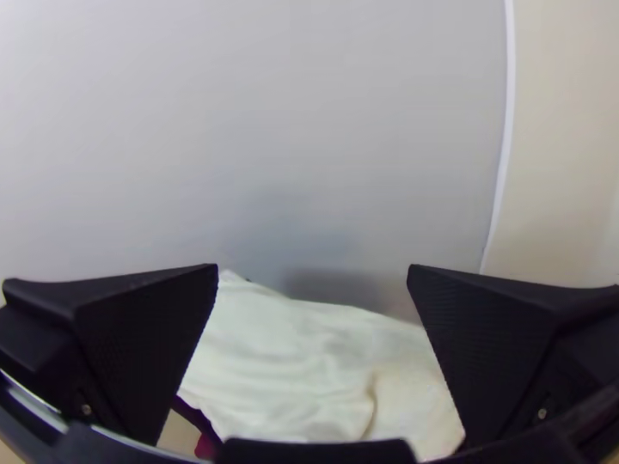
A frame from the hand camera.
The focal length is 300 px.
Point 201,162 lies at roughly 13.9 in from the camera.
The estimated depth of point 288,255 from the camera is 17.7 in.
The camera depth at point 175,174 is 13.8 in.
